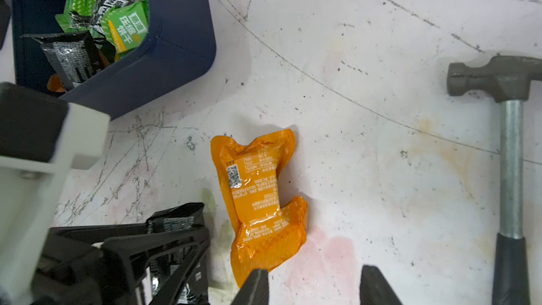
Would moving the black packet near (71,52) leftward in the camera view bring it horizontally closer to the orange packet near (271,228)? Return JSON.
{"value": "no"}
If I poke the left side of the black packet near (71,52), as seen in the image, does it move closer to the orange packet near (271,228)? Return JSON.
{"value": "yes"}
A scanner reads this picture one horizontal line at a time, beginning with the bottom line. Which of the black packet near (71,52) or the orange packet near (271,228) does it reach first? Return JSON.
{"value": "the orange packet"}
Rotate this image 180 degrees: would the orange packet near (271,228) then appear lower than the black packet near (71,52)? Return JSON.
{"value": "no"}
